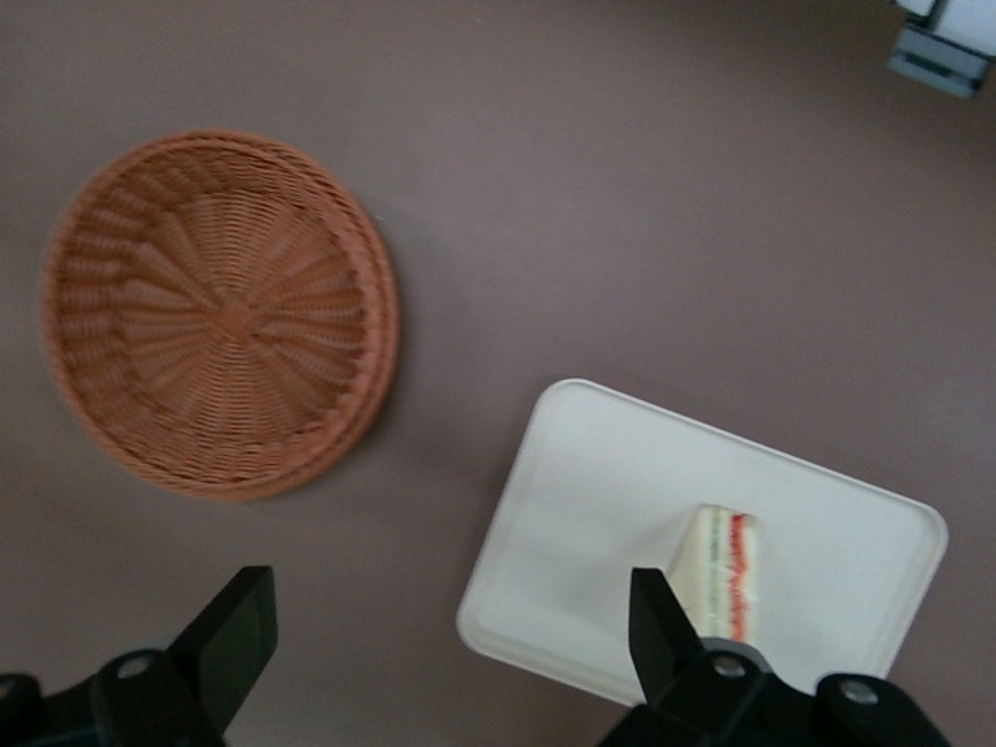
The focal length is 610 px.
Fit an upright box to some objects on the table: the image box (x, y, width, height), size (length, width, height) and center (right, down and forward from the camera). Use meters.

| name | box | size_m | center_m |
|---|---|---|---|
| brown wicker basket | [42, 131, 356, 369] | [0.280, 0.280, 0.056] | [-0.222, -0.044, 0.504] |

